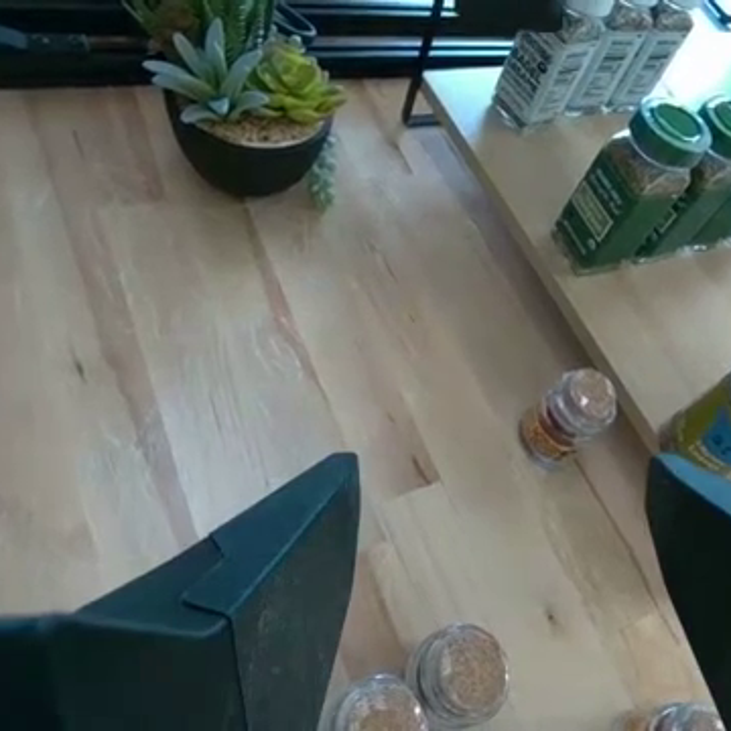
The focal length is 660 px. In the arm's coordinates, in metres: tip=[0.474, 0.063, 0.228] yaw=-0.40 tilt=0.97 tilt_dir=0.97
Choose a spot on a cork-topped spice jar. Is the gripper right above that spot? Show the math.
Cork-topped spice jar: at (384, 697)
Where the gripper would land: (321, 679)
Error right in the image ≈ 0.018 m
Error up in the image ≈ -0.013 m
Image right, in the arm's axes = (cos(yaw), sin(yaw)) = (cos(-0.40), sin(-0.40)) = (0.921, -0.389)
Image up, in the arm's axes = (-sin(yaw), cos(yaw)) = (0.389, 0.921)
Move = error right * image right + error up * image up = 0.018 * (0.921, -0.389) + (-0.013) * (0.389, 0.921) = (0.012, -0.019) m
Goal = tip + move = (0.474, 0.063) + (0.012, -0.019) = (0.486, 0.044) m
Length of the move = sqrt(0.012^2 + (-0.019)^2) = 0.022 m
Lined up (within 0.02 m)? 0.022 >= 0.02, so no
